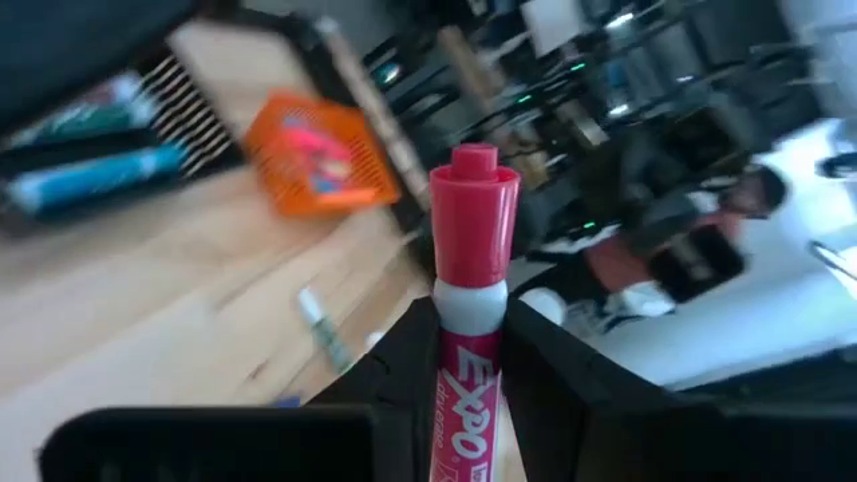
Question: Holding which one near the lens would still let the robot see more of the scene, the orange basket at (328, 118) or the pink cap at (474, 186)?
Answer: The pink cap

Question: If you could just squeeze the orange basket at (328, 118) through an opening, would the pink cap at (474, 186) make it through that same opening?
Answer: Yes

